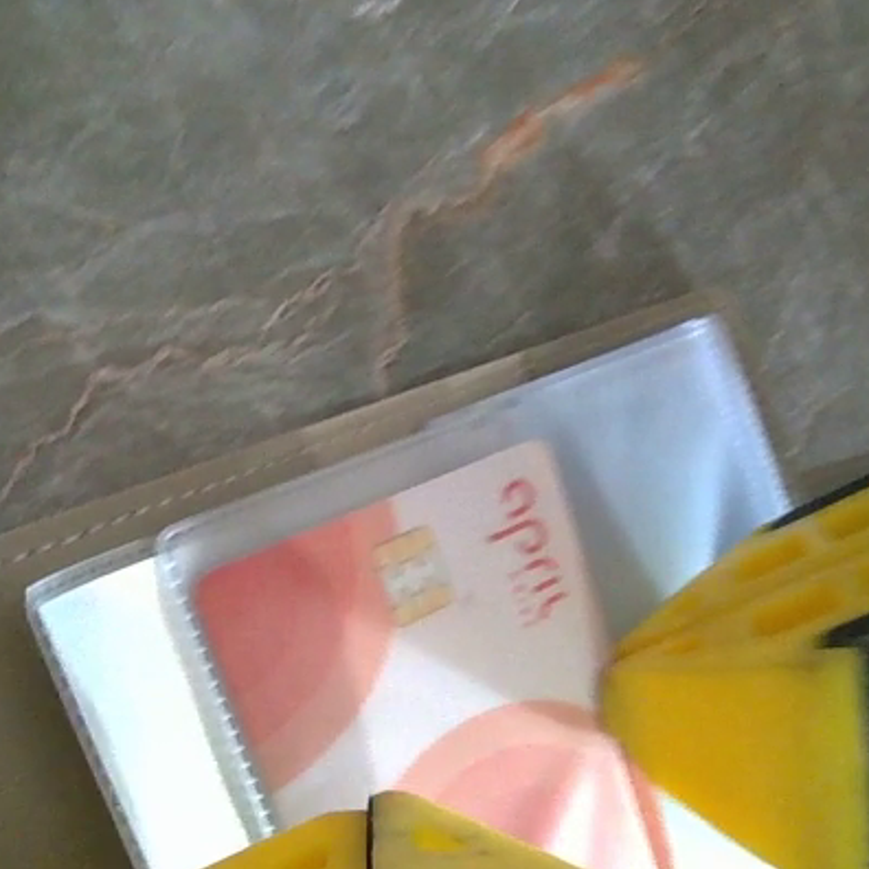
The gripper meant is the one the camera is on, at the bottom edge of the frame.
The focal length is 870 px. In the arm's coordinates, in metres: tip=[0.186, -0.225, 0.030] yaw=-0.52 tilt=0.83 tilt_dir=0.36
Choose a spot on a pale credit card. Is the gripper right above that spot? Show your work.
Pale credit card: pixel (407, 655)
Spot straight below the gripper: (290, 814)
Gap right in the image ~ 0.011 m
Gap up in the image ~ 0.020 m
Image right, in the arm's axes = (cos(yaw), sin(yaw)) = (cos(-0.52), sin(-0.52)) = (0.868, -0.497)
Image up, in the arm's axes = (-sin(yaw), cos(yaw)) = (0.497, 0.868)
Move = gap right * image right + gap up * image up = 0.011 * (0.868, -0.497) + 0.020 * (0.497, 0.868) = (0.019, 0.012) m
Target = tip + move = (0.186, -0.225) + (0.019, 0.012) = (0.205, -0.213) m
Distance to move = sqrt(0.019**2 + 0.012**2) = 0.022 m
Lined up (within 0.02 m)? 0.022 >= 0.02, so no
